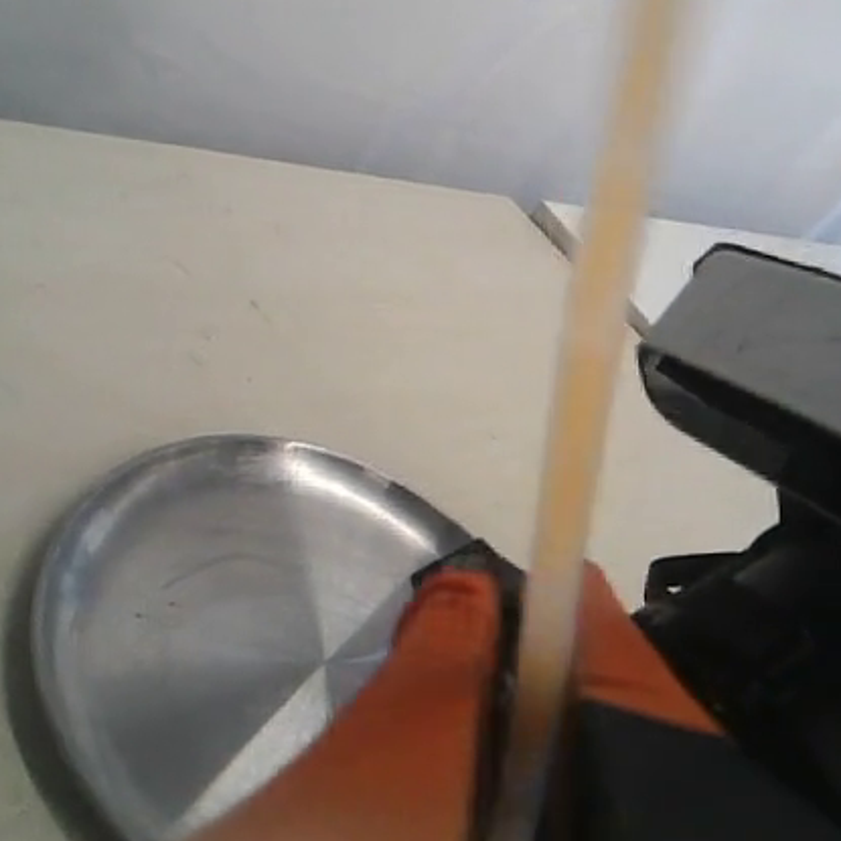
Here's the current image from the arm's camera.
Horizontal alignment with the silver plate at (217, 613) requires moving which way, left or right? left
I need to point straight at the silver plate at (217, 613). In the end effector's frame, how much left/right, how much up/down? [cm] left: 13.4; down: 18.9
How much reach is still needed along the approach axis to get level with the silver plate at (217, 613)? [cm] 27.7
